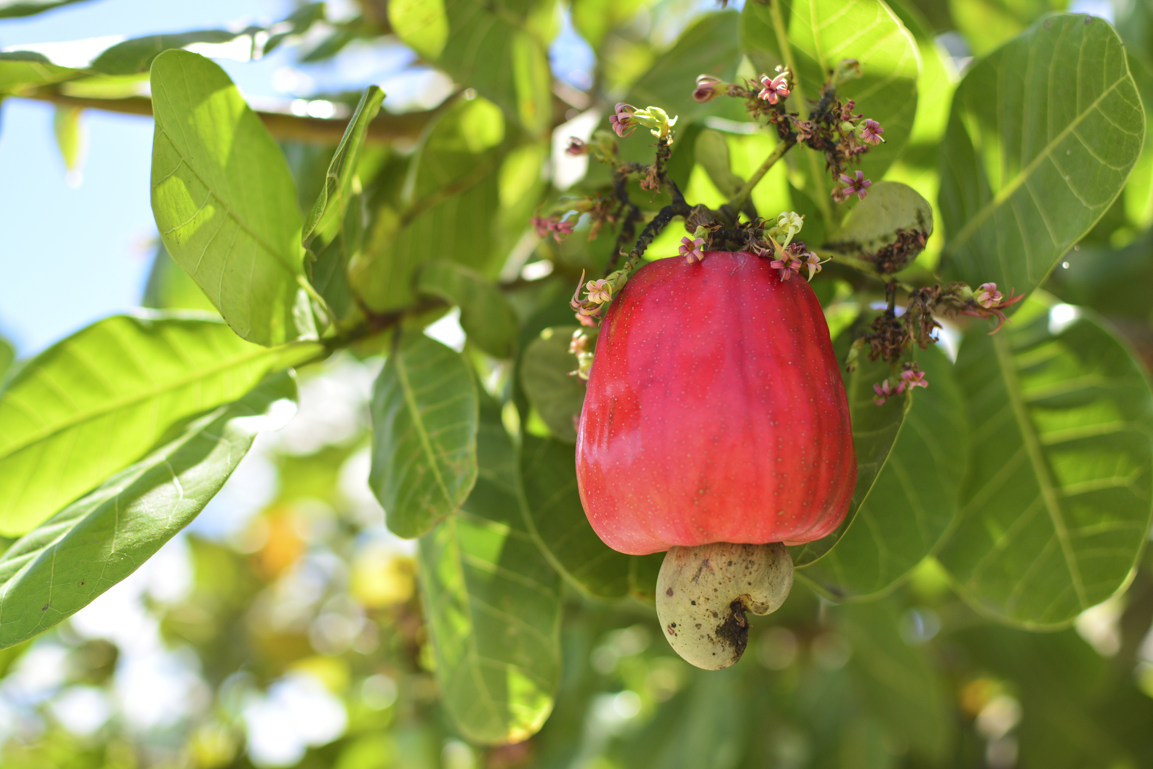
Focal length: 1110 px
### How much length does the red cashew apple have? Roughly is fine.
about 9cm

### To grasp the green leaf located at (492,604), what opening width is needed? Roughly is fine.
about 4cm

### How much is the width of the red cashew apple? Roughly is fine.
about 6cm

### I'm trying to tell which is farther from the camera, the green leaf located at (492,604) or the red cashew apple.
the green leaf

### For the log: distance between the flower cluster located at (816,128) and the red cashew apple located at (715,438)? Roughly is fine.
about 8cm

